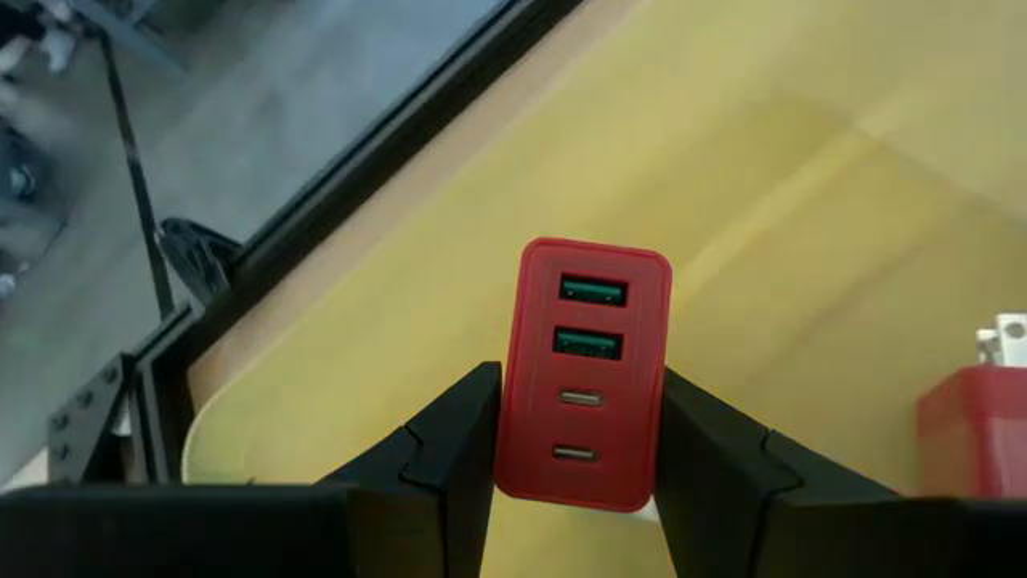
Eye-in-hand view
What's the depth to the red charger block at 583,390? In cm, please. ~9.0 cm
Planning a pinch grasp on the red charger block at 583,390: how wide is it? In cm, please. ~2.7 cm
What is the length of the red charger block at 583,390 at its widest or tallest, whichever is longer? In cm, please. ~4.5 cm
